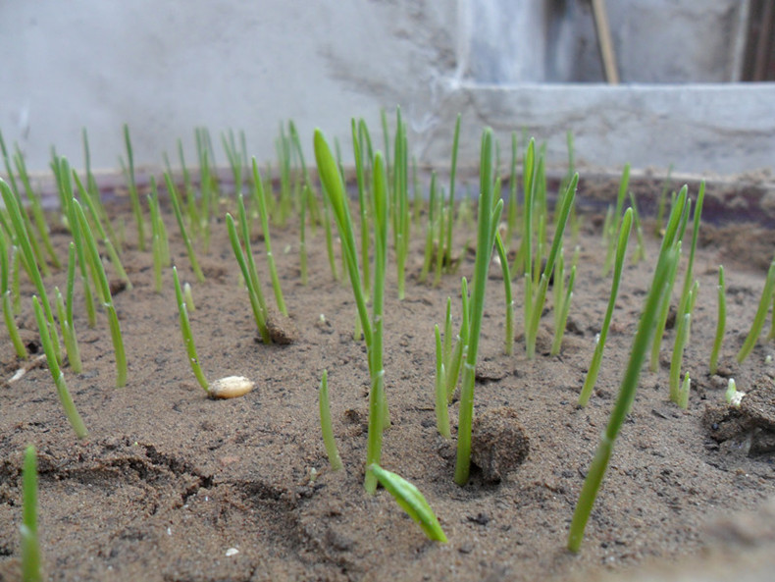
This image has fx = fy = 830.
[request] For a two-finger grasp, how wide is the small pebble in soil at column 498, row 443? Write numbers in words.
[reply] one centimetre
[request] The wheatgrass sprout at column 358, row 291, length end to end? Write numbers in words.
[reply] six centimetres
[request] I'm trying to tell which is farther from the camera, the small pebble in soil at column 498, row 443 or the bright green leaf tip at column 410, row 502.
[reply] the small pebble in soil
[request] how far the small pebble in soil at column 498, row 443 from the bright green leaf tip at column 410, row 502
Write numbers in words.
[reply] three centimetres
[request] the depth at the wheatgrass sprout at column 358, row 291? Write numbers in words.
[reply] thirteen centimetres
